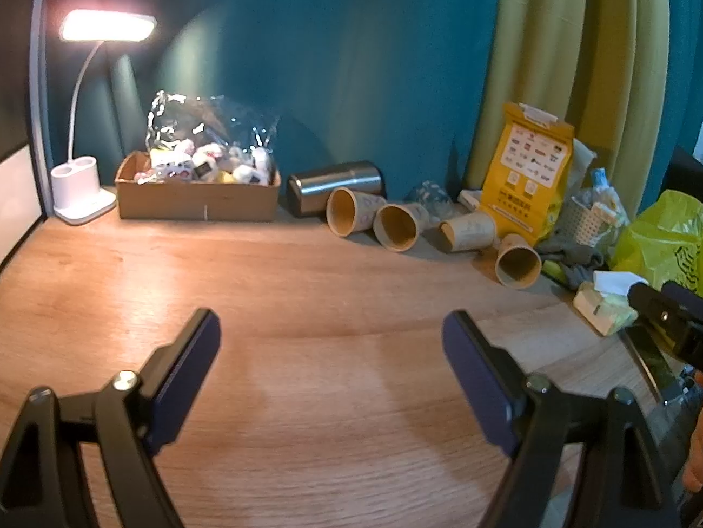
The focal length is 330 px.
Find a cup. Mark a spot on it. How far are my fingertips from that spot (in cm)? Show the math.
Where the fingertips would meet: at (328, 314), depth: about 13.1 cm
Cup: at (352, 211), depth: about 51.5 cm
Forward = object depth - fingertip depth = 51.5 - 13.1 = 38.4 cm
Right of the fingertips: about 3.7 cm
Down from the fingertips: about -6.1 cm
Straight-line distance = sqrt(forward^2 + right^2 + down^2) = sqrt(38.4^2 + 3.7^2 + (-6.1)^2) = 39.1 cm
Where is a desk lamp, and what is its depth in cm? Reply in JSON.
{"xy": [79, 196], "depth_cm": 42.0}
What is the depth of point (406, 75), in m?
0.55
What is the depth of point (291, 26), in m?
0.46
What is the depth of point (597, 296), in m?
0.37
